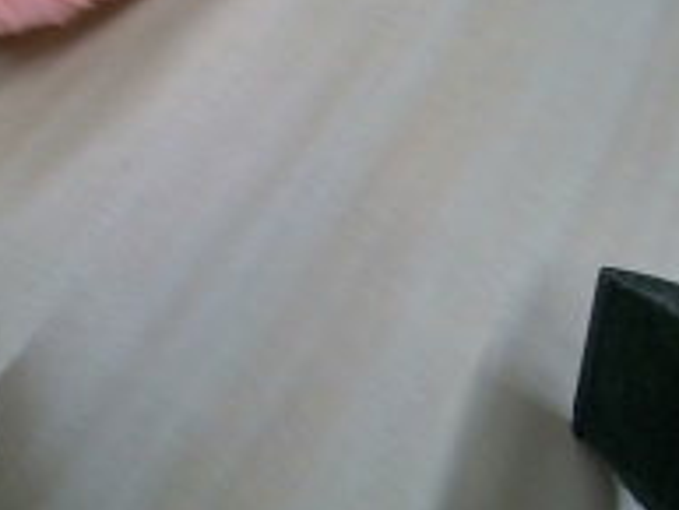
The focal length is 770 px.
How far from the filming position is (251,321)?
4.37 inches

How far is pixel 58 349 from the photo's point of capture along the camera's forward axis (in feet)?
0.342

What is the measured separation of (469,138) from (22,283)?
0.249 ft

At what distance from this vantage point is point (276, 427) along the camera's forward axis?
104 mm

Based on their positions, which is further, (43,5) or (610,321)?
(43,5)

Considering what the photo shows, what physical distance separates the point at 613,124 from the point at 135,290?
0.280 ft

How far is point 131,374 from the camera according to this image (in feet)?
0.342

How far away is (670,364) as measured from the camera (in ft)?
0.274

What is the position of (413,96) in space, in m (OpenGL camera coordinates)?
(0.012, 0.027, -0.135)

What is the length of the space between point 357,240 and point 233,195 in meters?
0.021

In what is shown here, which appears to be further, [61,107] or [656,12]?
[656,12]

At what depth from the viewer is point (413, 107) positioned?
13.4 cm

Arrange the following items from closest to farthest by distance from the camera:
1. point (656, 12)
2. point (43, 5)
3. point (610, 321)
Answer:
point (610, 321), point (43, 5), point (656, 12)

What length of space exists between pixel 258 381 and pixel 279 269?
18mm

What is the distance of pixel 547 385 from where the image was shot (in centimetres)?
11.4

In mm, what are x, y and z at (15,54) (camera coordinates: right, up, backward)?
(-57, 35, -127)

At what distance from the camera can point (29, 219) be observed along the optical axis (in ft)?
0.370

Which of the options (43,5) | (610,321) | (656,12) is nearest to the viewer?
(610,321)

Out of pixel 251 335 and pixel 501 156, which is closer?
pixel 251 335

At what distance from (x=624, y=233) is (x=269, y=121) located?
0.059m

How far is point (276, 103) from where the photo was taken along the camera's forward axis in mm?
130

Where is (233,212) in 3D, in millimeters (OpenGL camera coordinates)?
(-17, 7, -119)
